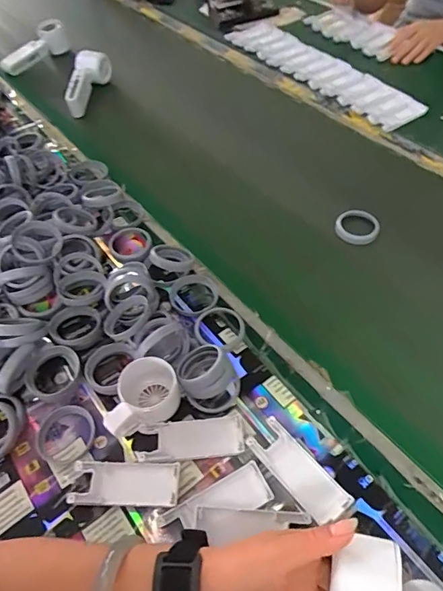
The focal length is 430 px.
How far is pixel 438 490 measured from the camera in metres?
0.406

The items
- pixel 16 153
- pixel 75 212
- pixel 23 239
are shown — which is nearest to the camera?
pixel 23 239

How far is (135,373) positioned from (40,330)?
5.36 inches

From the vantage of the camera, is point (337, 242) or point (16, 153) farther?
point (337, 242)

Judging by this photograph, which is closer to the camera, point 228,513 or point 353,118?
point 228,513

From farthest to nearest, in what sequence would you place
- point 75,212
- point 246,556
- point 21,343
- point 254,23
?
1. point 254,23
2. point 75,212
3. point 21,343
4. point 246,556

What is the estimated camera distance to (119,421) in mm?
427

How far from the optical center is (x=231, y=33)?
964 mm

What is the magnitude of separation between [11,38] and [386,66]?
1343 mm

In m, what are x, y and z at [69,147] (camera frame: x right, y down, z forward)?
(-0.283, -0.276, 0.796)

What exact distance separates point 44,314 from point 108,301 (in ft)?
0.292

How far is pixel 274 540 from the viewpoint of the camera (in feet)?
1.049

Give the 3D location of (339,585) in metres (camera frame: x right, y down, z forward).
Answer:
(0.085, 0.209, 0.308)

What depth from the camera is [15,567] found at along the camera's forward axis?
1.116 feet

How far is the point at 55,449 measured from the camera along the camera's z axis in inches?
17.78

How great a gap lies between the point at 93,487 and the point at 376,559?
25.8cm

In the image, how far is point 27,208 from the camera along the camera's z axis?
0.623 m

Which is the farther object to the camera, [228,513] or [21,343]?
[21,343]

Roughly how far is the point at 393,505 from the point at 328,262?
21.60 inches

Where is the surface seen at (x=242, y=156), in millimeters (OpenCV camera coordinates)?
(53, -345, 1062)

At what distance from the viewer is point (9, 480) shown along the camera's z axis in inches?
17.14

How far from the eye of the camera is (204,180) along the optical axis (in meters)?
1.066

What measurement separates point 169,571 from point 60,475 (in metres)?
0.167
